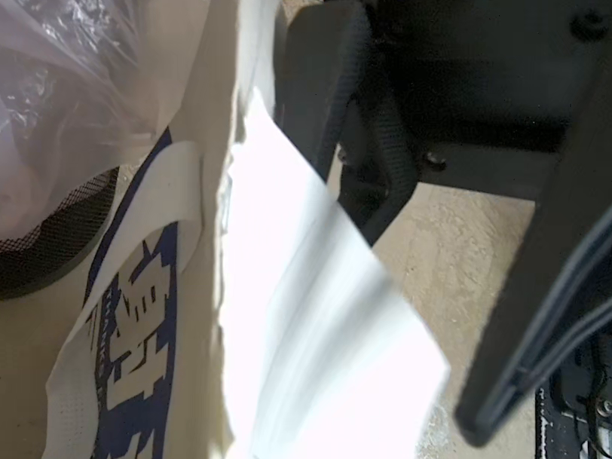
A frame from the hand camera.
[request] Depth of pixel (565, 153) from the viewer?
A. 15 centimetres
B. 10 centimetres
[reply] B
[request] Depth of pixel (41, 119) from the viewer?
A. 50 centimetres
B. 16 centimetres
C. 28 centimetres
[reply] B
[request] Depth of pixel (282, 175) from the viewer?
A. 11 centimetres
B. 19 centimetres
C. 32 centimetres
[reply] A
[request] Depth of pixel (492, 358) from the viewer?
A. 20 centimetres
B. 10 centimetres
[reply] B
